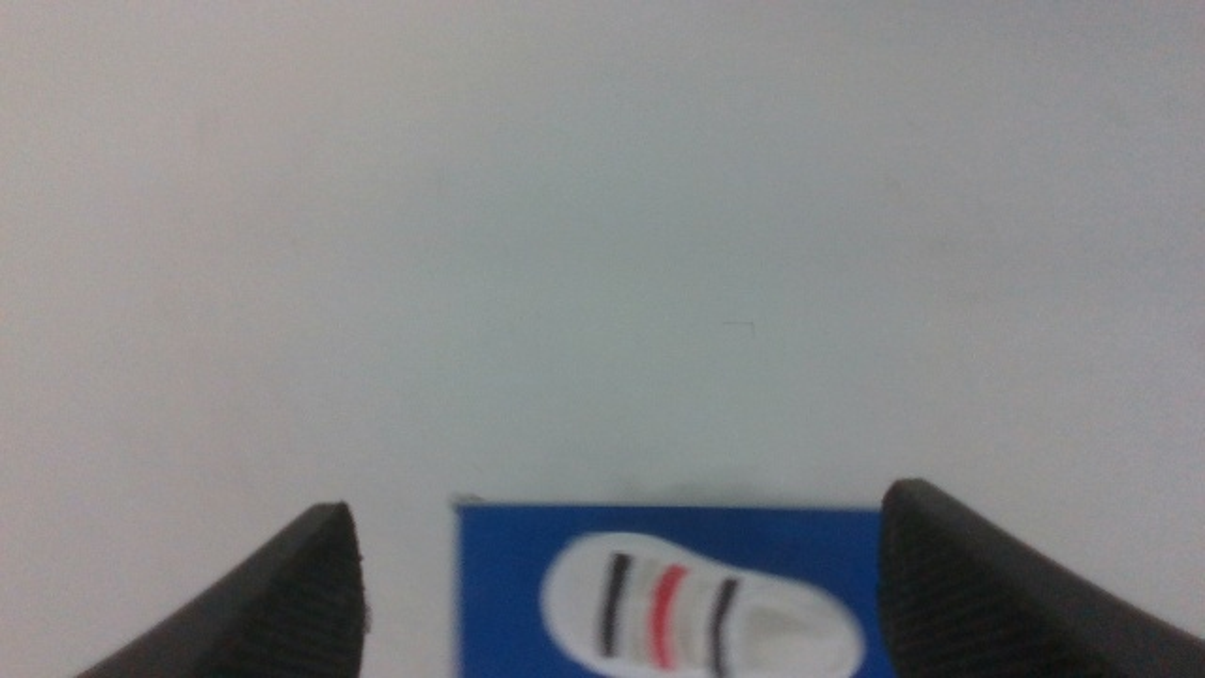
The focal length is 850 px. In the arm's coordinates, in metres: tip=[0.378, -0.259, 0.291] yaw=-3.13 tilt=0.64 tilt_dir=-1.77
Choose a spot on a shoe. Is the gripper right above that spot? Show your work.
Shoe: at (688, 613)
Where the gripper would land: (532, 566)
Gap right in the picture ≈ 0.063 m
Gap up in the picture ≈ -0.021 m
Picture right, in the arm's axes = (cos(yaw), sin(yaw)) = (cos(-3.13), sin(-3.13)) = (-1.000, -0.012)
Picture up, in the arm's axes = (-sin(yaw), cos(yaw)) = (0.012, -1.000)
Move = gap right × picture right + gap up × picture up = 0.063 × (-1.000, -0.012) + (-0.021) × (0.012, -1.000) = (-0.063, 0.020) m
New position = tip + move = (0.378, -0.259) + (-0.063, 0.020) = (0.315, -0.239) m
Distance to move = √((-0.063)² + 0.020²) = 0.066 m
Lined up (within 0.02 m)? 0.066 ≥ 0.02, so no
